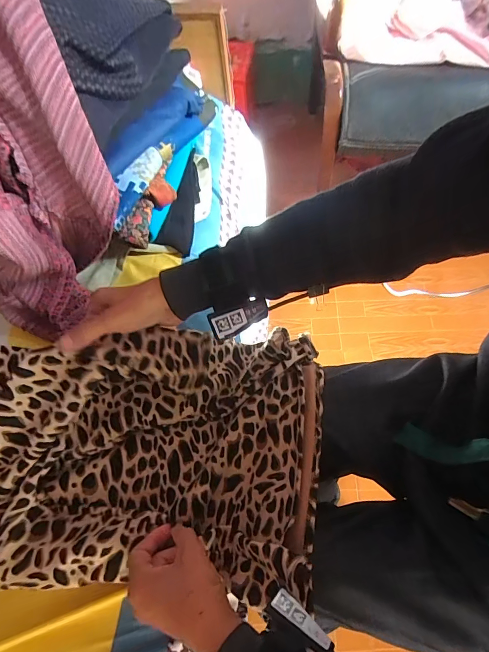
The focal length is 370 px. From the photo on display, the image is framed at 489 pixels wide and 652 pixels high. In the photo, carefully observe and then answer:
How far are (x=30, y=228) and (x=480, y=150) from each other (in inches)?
18.97

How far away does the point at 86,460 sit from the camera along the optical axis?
450mm

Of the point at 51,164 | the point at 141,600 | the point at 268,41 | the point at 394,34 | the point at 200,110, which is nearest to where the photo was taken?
the point at 141,600

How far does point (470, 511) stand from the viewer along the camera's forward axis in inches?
14.86

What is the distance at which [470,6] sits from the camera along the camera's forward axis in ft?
3.49

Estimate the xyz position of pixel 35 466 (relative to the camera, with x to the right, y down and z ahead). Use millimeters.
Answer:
(-234, 167, 418)

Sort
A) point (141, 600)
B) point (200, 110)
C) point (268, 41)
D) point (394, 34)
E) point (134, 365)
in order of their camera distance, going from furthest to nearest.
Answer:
point (268, 41) > point (394, 34) > point (200, 110) > point (134, 365) > point (141, 600)

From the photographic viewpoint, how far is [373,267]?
39.3 cm

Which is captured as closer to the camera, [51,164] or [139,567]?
[139,567]

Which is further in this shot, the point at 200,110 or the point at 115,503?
the point at 200,110

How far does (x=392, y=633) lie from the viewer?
324 millimetres

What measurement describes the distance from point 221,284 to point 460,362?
1.114ft

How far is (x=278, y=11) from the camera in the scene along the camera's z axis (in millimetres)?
1575

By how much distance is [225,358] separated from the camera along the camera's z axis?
55.9 cm

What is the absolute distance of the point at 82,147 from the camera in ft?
1.50

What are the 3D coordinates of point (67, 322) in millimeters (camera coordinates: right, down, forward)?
(-248, 7, 563)

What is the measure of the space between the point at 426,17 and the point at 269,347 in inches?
44.83

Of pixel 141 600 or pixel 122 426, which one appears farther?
pixel 122 426

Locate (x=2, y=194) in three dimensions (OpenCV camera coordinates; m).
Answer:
(-0.267, -0.136, 0.478)

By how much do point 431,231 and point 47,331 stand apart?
1.644ft

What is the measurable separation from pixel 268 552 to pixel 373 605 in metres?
0.13

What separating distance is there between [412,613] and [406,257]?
1.235 ft

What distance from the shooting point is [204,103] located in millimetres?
688
